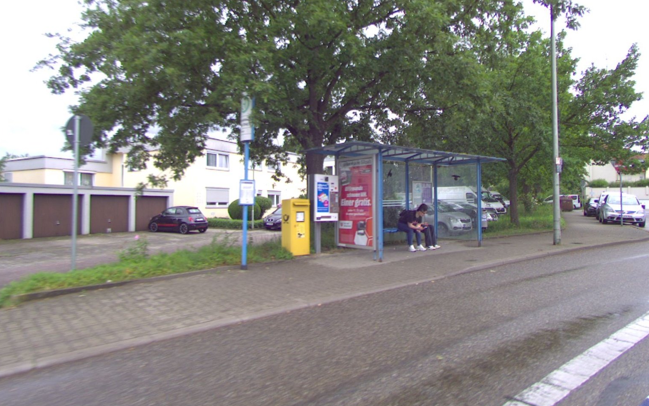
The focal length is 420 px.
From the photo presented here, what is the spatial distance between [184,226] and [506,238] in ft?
55.0

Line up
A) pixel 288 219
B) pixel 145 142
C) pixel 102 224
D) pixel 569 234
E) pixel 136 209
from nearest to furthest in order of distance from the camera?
pixel 288 219 < pixel 145 142 < pixel 569 234 < pixel 102 224 < pixel 136 209

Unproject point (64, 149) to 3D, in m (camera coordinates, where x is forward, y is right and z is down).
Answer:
(9.38, -5.83, -1.16)

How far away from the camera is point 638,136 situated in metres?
16.4

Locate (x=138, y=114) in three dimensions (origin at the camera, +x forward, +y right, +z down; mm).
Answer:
(10234, -4554, -2088)

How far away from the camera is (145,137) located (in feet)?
37.7

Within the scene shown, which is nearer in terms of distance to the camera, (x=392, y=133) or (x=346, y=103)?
(x=346, y=103)

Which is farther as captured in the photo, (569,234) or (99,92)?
(569,234)

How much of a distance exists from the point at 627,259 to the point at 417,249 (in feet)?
14.9

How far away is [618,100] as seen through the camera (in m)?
15.1

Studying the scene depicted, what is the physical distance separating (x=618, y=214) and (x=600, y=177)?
200ft

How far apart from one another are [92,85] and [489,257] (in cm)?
961

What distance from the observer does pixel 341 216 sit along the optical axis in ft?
32.7

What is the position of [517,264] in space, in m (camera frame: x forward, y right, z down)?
(8.62, 3.92, 1.20)

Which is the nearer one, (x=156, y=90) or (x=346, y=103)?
(x=156, y=90)

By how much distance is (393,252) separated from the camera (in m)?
10.1

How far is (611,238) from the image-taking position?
12355mm

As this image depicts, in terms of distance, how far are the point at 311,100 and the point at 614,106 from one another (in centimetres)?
1343

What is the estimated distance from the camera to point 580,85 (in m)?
15.3

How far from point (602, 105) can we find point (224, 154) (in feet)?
77.7

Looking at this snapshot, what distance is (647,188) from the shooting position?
64279 millimetres

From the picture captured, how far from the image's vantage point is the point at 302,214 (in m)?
9.36

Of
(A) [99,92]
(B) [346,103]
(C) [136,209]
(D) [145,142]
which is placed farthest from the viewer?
(C) [136,209]
